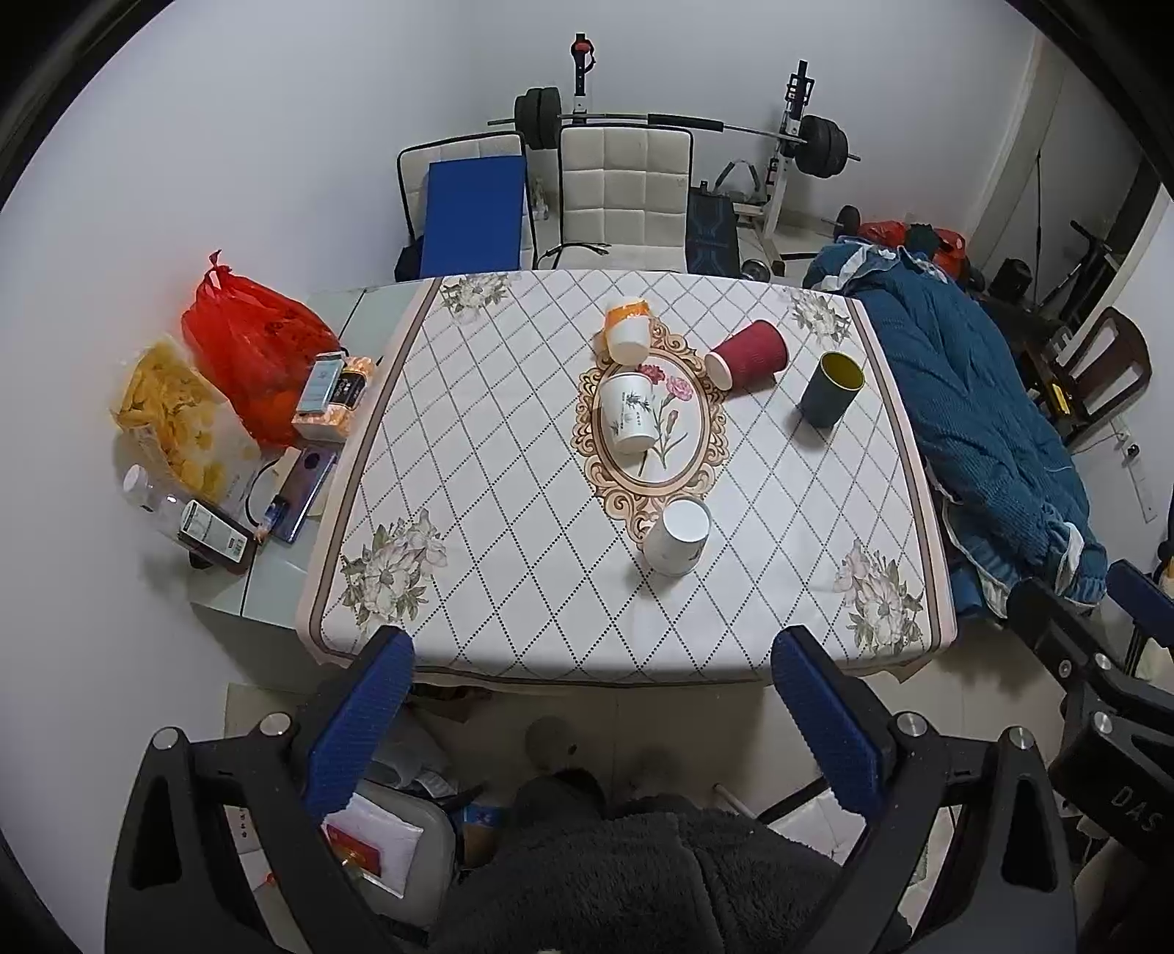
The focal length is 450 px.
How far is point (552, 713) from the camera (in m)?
1.138
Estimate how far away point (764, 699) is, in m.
1.144
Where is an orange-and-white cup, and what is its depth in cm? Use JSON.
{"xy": [628, 332], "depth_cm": 63.7}
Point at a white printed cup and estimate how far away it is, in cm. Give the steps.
Location: (628, 412)
Edges: (623, 372), (633, 454)
Span in the image = √((633 - 623)² + (454 - 372)²) = 83 px
Real span ≈ 11.2 cm
Distance from the camera = focal length · real span / span in the image = 450 · 11.2 / 83 = 60.7 cm
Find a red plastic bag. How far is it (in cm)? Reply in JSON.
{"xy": [250, 346], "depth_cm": 53.7}
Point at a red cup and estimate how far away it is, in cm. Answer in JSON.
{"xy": [749, 354], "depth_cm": 61.4}
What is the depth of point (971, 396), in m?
1.121
